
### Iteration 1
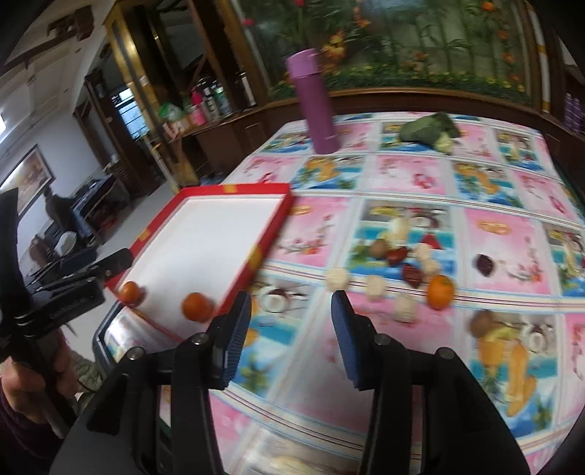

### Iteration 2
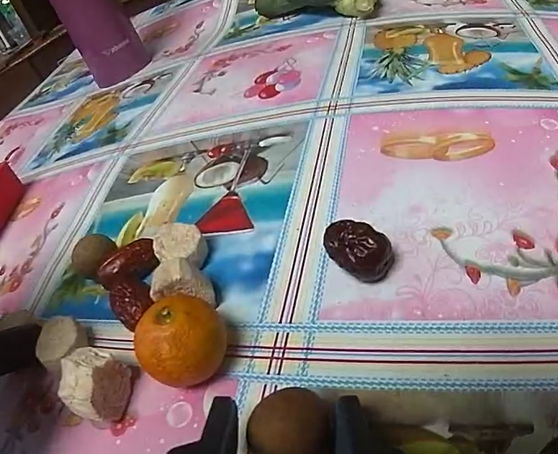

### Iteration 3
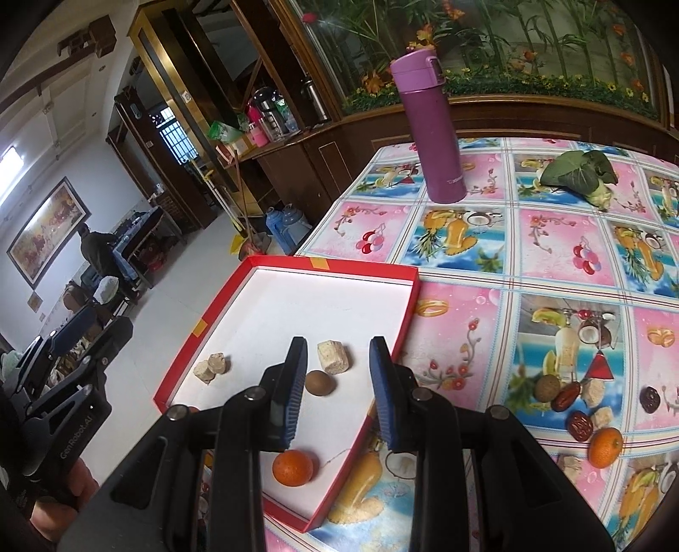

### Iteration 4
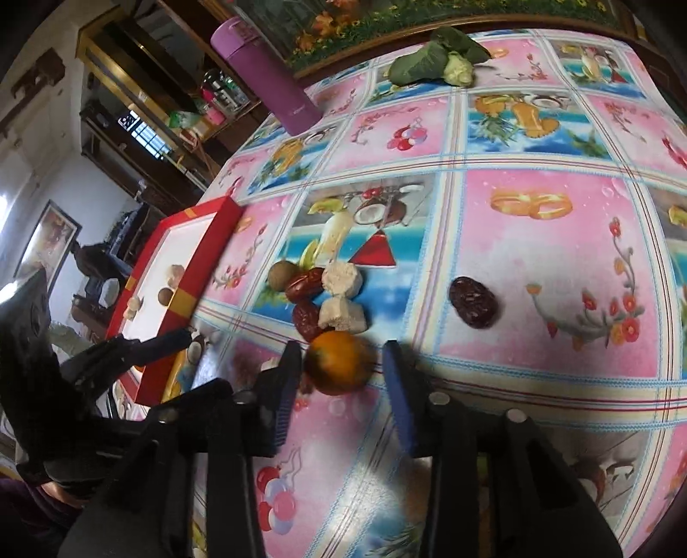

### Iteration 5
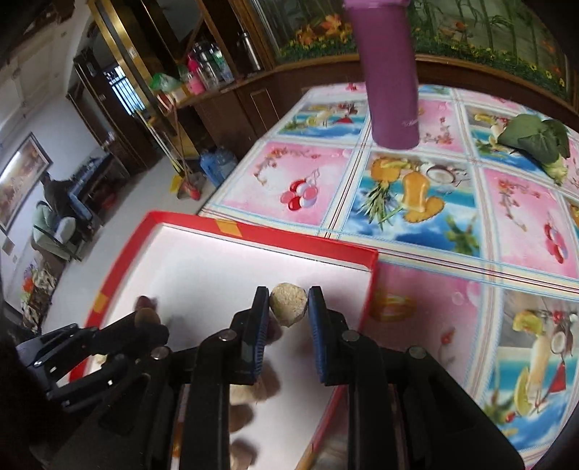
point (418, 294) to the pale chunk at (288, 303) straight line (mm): 91
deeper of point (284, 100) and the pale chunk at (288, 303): point (284, 100)
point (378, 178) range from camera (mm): 206
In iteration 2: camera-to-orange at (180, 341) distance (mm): 128
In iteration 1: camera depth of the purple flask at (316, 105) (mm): 368
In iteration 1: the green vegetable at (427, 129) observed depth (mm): 332
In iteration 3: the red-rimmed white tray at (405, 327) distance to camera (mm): 220
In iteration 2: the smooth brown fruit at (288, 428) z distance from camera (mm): 103
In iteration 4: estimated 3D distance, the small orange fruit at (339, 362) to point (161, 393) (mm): 224
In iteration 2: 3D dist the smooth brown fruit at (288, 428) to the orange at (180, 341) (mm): 44
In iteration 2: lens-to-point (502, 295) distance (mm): 131
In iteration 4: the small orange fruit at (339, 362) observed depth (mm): 110
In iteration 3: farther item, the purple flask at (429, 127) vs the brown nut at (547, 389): purple flask
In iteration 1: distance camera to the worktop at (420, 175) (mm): 303
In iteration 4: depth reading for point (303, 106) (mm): 323
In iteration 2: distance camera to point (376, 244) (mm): 143
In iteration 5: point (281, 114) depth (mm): 1199
